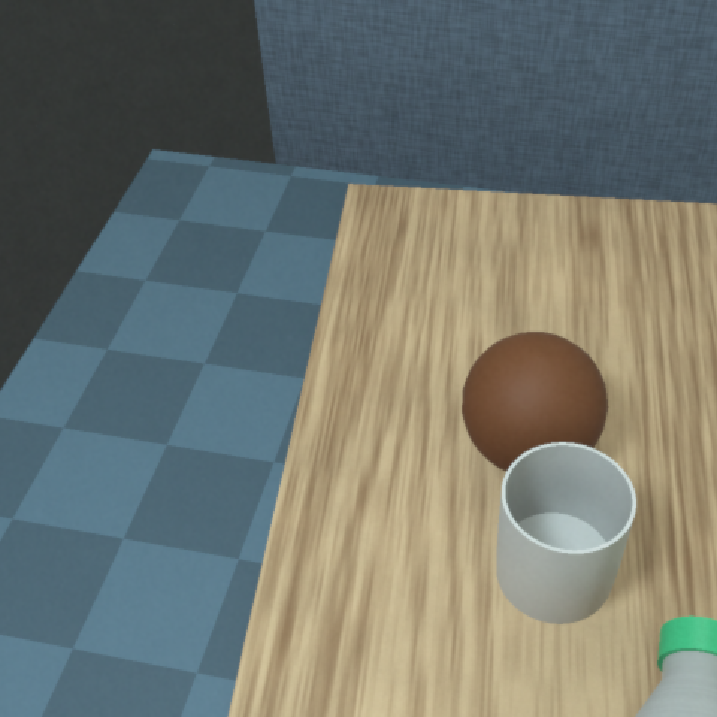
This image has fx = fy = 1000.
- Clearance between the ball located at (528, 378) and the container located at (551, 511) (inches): 0.3 in
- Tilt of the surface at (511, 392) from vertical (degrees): 53°
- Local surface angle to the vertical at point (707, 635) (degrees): 89°
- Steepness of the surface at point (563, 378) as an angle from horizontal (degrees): 25°
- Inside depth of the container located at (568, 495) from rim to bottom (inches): 1.9 in
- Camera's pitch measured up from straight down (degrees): 43°
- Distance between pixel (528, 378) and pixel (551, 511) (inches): 2.5 in
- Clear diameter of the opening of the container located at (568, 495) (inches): 2.0 in
